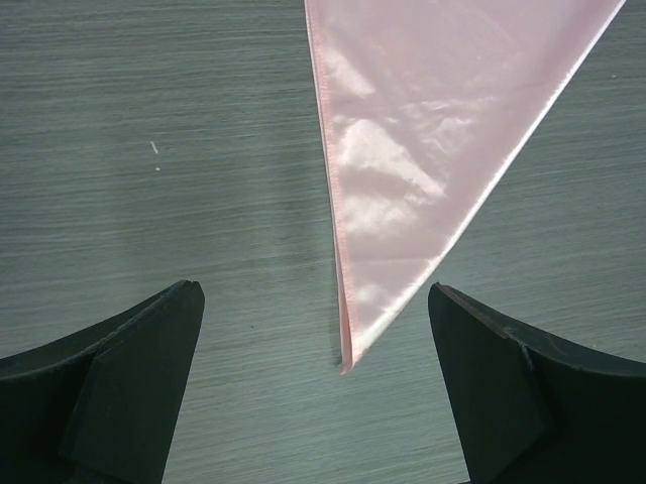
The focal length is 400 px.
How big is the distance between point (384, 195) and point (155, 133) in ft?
0.656

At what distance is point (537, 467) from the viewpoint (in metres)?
0.079

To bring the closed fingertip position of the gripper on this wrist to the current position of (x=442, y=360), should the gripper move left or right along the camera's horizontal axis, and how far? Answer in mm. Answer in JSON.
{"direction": "right", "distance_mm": 44}

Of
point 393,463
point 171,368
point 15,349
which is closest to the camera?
point 171,368

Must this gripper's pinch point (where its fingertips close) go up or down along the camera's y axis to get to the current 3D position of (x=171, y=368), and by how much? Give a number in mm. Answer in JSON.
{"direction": "down", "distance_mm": 19}

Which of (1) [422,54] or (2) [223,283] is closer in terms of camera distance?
(2) [223,283]

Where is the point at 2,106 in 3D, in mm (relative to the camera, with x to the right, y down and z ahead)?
(-253, -109, 308)

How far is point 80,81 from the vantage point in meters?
0.316

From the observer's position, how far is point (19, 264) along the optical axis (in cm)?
31.0

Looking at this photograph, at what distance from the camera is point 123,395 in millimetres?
90

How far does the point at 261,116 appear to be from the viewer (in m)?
0.338

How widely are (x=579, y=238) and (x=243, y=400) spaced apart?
13.78 inches

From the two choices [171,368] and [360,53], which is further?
[360,53]

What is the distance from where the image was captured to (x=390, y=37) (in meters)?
0.353

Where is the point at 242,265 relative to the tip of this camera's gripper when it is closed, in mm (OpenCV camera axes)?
(-65, 0, 186)

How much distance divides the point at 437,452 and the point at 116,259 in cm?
33.0

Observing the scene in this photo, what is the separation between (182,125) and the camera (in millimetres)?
328

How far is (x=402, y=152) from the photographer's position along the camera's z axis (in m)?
0.355

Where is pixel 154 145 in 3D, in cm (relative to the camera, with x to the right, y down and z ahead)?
(-13.9, -8.1, 32.5)

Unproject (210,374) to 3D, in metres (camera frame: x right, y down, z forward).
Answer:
(-0.096, 0.110, 0.332)

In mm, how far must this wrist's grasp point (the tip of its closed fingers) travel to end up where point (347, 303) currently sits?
204

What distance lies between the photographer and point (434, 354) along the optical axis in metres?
0.362

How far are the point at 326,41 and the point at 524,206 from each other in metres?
0.237

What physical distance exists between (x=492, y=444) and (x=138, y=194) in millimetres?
311

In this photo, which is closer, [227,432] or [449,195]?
[227,432]

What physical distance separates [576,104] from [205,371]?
42.6 cm

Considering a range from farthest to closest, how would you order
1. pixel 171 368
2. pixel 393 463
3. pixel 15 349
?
pixel 393 463
pixel 15 349
pixel 171 368
